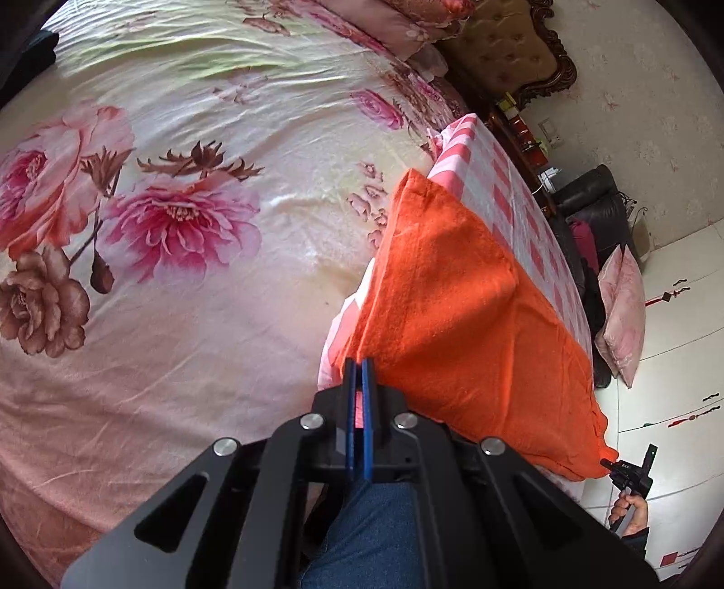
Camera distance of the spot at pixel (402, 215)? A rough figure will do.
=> 20 cm
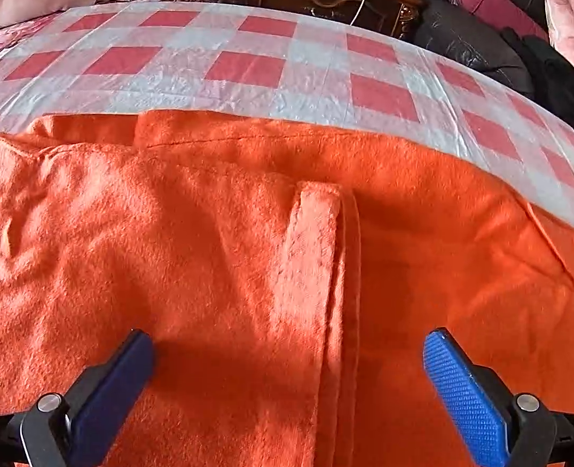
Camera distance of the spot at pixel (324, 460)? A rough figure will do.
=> 9 cm
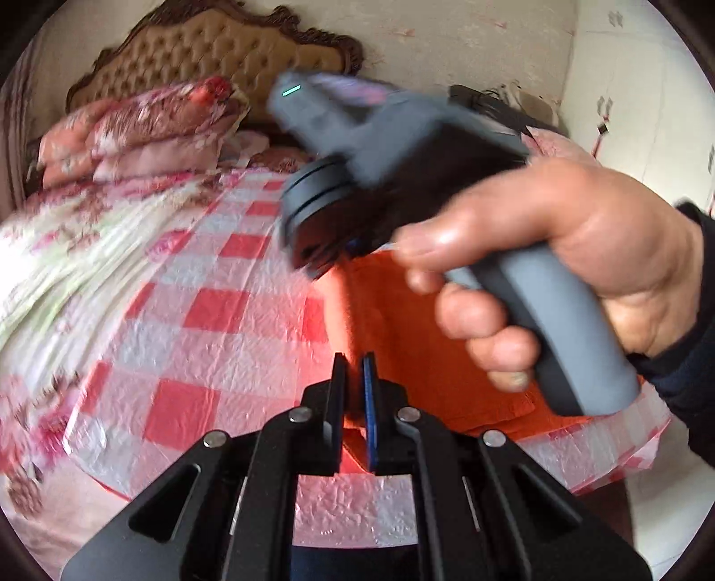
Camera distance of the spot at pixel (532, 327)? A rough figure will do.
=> 8 cm
